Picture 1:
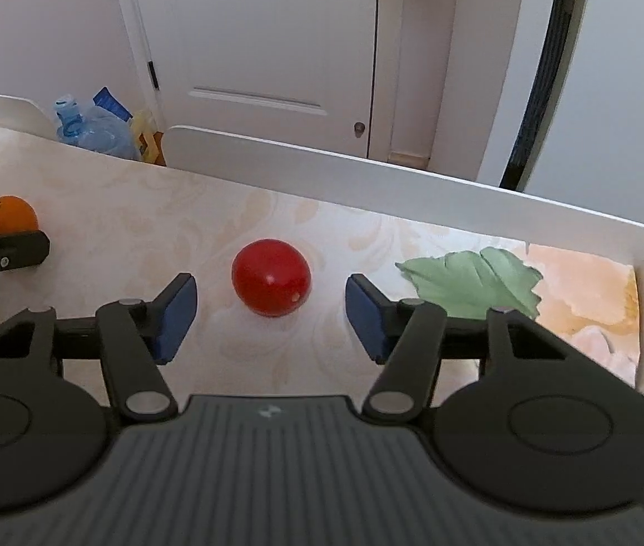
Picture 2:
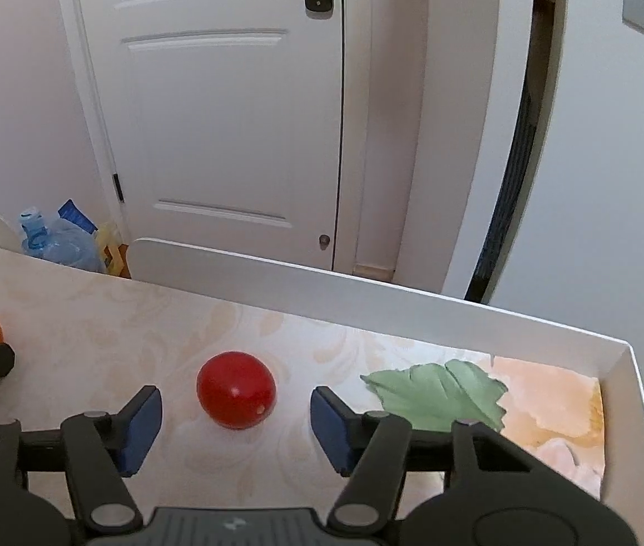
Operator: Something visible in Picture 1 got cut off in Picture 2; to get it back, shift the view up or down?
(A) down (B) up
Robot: A
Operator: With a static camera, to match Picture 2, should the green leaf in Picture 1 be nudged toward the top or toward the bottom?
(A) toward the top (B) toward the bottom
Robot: B
